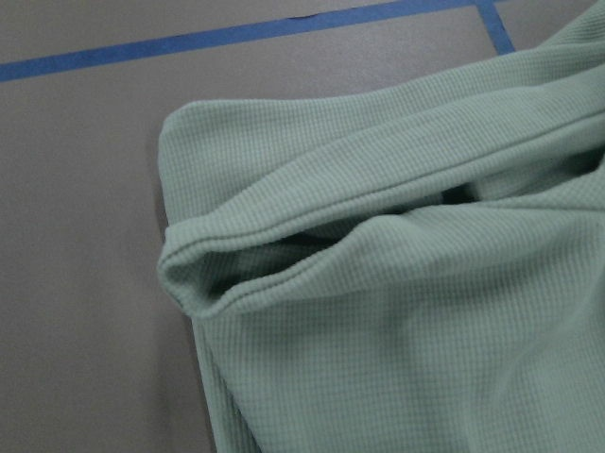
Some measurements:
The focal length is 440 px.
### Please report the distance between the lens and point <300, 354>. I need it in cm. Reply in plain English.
From the lens, point <300, 354> is about 15.9 cm away.

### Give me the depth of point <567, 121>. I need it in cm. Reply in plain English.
Point <567, 121> appears at a camera distance of 17.5 cm.

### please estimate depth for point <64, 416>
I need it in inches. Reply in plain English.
Point <64, 416> is at a depth of 6.5 in.

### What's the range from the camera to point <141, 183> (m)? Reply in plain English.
Point <141, 183> sits 0.192 m from the camera.

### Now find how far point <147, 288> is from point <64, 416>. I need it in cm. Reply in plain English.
The real-world distance between point <64, 416> and point <147, 288> is approximately 5.6 cm.

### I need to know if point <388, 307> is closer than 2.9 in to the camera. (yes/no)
no

